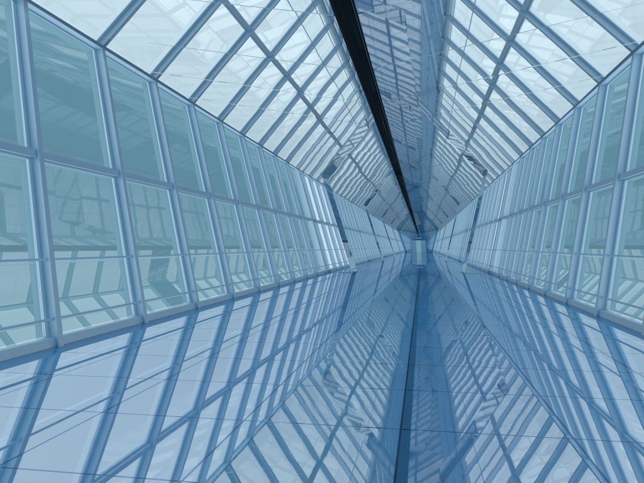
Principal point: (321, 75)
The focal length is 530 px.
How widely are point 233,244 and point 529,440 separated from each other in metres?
27.4

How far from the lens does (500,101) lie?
1142 centimetres

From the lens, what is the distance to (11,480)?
2580 mm

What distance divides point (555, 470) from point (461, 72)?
6562 millimetres

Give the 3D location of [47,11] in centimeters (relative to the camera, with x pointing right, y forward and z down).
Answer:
(-414, 803, -96)

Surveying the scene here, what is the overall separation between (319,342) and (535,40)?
17.1 ft

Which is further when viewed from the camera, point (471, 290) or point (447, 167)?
point (447, 167)

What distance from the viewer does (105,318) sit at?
33.8 meters

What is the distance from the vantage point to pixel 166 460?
2.82 meters

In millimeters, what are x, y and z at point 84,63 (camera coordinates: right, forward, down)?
(-19810, 44430, -980)

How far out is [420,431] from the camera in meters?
3.26

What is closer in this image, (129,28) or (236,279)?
(129,28)

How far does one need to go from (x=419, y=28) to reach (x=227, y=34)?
2.64 meters

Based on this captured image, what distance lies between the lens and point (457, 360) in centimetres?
530

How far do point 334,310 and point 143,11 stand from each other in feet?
19.9

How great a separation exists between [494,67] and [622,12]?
82.2 inches

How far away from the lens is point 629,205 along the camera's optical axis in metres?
24.2

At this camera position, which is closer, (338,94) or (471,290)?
(338,94)

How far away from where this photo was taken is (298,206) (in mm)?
21979

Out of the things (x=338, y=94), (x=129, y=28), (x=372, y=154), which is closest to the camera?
(x=129, y=28)

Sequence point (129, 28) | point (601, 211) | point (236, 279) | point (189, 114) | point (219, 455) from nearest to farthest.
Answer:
point (219, 455)
point (129, 28)
point (189, 114)
point (601, 211)
point (236, 279)

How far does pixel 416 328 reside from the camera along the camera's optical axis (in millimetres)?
7331

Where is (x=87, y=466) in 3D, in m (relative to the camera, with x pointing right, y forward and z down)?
(-1.21, 2.73, 2.01)
